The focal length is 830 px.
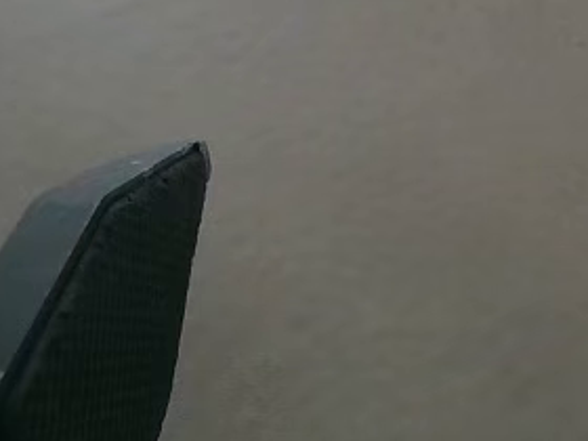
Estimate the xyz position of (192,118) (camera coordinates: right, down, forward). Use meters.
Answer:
(-0.020, -0.021, 0.169)

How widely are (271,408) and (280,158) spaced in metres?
0.050

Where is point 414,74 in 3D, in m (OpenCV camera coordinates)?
(0.027, -0.032, 0.181)

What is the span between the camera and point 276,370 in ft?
0.469

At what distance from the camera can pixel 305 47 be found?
0.602 ft

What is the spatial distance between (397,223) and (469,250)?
15mm

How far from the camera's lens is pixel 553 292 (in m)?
0.156

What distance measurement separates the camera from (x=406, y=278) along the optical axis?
0.505ft

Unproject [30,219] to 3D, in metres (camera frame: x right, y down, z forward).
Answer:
(-0.023, 0.000, 0.077)

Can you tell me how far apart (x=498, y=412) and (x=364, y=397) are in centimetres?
2.3

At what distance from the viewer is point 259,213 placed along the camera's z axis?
159mm

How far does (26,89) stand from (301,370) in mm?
77

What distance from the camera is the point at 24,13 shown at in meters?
0.179

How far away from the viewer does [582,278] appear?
0.158 meters

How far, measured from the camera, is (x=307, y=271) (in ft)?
0.501

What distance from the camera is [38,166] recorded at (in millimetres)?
158

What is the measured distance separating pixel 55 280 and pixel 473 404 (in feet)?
0.306

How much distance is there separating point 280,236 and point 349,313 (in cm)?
2.0
